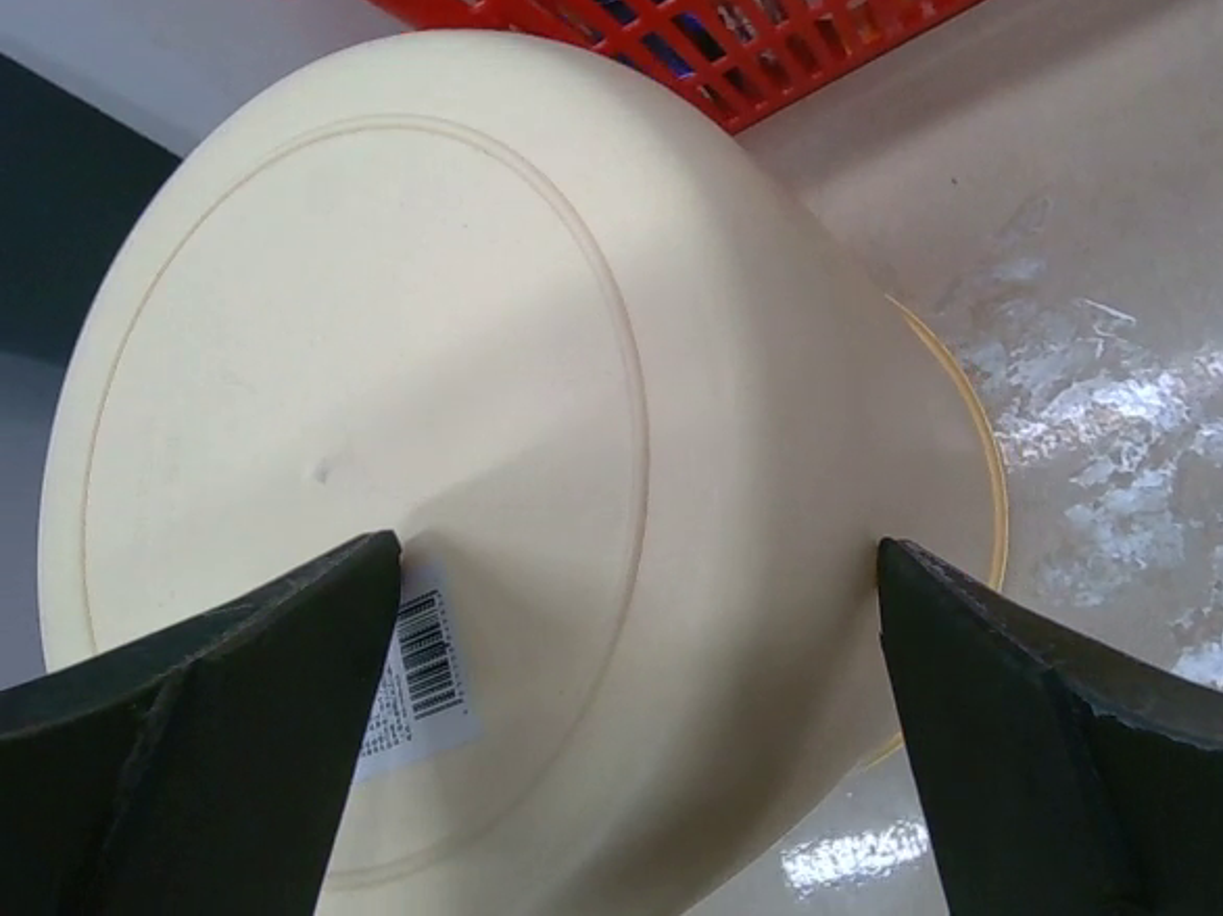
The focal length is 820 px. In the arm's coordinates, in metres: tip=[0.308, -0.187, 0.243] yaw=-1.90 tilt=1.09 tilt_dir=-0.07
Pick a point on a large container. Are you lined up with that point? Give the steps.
Large container: at (447, 301)
Going straight down, the gripper lands at: (636, 556)
Offset right in the picture ≈ -0.027 m
Offset up in the picture ≈ 0.045 m
Picture right, in the arm's axes = (cos(yaw), sin(yaw)) = (cos(-1.90), sin(-1.90)) = (-0.323, -0.946)
Picture up, in the arm's axes = (-sin(yaw), cos(yaw)) = (0.946, -0.323)
Move = offset right · picture right + offset up · picture up = -0.027 · (-0.323, -0.946) + 0.045 · (0.946, -0.323) = (0.051, 0.011) m
Goal = tip + move = (0.308, -0.187) + (0.051, 0.011) = (0.359, -0.176) m
Distance to move = √(0.051² + 0.011²) = 0.052 m
Lined up (within 0.02 m)? 0.052 ≥ 0.02, so no
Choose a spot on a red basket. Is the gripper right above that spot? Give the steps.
Red basket: at (744, 9)
Going straight down, the gripper lands at: (636, 556)
Offset right in the picture ≈ -0.026 m (measured parallel to the ground, though from here the point appears right of the landing spot)
Offset up in the picture ≈ 0.211 m
Picture right, in the arm's axes = (cos(yaw), sin(yaw)) = (cos(-1.90), sin(-1.90)) = (-0.323, -0.946)
Picture up, in the arm's axes = (-sin(yaw), cos(yaw)) = (0.946, -0.323)
Move = offset right · picture right + offset up · picture up = -0.026 · (-0.323, -0.946) + 0.211 · (0.946, -0.323) = (0.208, -0.044) m
Goal = tip + move = (0.308, -0.187) + (0.208, -0.044) = (0.516, -0.231) m
Distance to move = √(0.208² + (-0.044)²) = 0.213 m
Lined up (within 0.02 m)? 0.213 ≥ 0.02, so no
